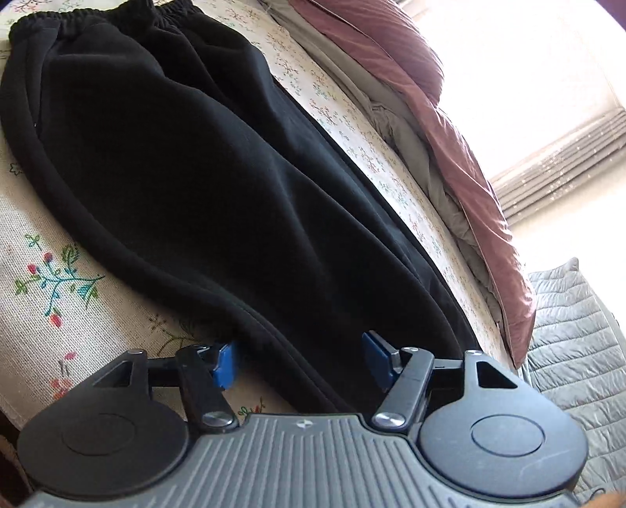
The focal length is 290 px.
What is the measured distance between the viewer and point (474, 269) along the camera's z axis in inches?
33.65

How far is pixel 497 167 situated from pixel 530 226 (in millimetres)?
633

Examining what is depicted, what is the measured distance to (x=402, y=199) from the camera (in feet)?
1.67

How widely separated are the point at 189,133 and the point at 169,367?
4.21 inches

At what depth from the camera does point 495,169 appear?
2.17 metres

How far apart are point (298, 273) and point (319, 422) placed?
9.8 centimetres

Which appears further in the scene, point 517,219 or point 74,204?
point 517,219

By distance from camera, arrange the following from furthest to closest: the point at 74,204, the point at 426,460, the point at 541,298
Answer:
1. the point at 541,298
2. the point at 74,204
3. the point at 426,460

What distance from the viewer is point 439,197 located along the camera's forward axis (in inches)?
29.18

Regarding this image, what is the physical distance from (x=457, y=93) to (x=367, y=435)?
9.175 feet

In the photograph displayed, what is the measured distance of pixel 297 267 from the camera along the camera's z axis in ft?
0.50

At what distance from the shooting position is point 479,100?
191.6 cm

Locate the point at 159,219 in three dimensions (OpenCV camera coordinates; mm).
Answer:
(-68, -23, 124)

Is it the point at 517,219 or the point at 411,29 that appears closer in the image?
the point at 411,29

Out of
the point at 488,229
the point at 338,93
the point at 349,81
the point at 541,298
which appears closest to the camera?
the point at 338,93

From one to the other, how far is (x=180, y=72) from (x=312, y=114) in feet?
0.81

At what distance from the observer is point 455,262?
678 millimetres

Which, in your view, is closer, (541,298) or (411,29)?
(411,29)

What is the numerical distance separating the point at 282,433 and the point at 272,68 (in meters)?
0.44

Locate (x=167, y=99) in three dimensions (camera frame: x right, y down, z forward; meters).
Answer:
(-0.067, -0.083, 0.115)

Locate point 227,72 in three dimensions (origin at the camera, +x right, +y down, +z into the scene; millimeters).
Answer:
(-61, -157, 190)

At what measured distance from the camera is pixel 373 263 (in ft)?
0.60

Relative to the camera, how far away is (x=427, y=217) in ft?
2.00
